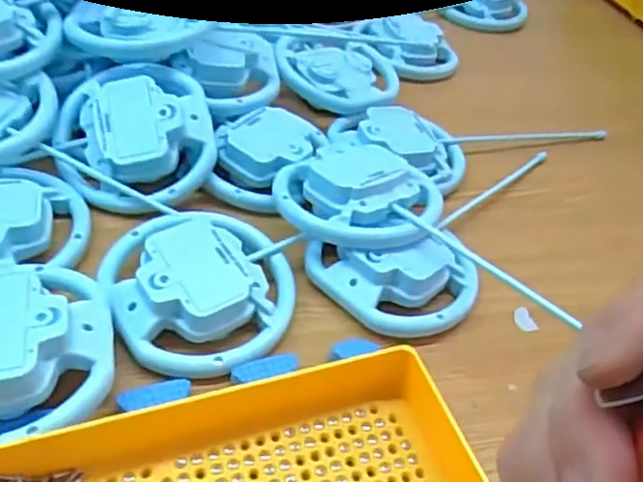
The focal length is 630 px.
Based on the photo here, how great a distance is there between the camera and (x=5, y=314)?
0.286 meters

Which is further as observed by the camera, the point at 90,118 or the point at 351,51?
the point at 351,51

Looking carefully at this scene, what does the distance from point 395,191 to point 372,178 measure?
0.018 meters

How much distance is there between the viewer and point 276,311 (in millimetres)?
342

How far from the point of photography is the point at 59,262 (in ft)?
1.167

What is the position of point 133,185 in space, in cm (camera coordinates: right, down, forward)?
(-12.0, -3.5, 40.5)

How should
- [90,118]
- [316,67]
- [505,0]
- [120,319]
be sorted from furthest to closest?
[505,0], [316,67], [90,118], [120,319]

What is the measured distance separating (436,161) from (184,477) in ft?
0.959

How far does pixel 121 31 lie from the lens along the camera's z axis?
0.437m

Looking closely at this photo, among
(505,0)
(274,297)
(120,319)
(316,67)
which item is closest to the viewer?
(120,319)

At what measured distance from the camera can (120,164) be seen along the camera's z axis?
0.395 meters

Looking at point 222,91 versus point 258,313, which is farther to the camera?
point 222,91

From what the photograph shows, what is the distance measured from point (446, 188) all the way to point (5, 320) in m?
0.299

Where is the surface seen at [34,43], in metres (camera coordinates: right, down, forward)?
(-0.191, -0.131, 0.422)

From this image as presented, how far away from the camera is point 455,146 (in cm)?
49.9

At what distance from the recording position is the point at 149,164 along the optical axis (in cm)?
40.2

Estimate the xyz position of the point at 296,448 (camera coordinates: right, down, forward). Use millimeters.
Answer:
(-11, 92, 279)

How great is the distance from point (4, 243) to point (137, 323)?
0.297ft

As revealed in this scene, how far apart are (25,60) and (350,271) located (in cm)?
25.7

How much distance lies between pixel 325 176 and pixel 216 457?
0.174 metres

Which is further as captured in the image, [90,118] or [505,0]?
[505,0]

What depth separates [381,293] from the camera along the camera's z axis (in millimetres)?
363

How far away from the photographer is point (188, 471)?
265mm
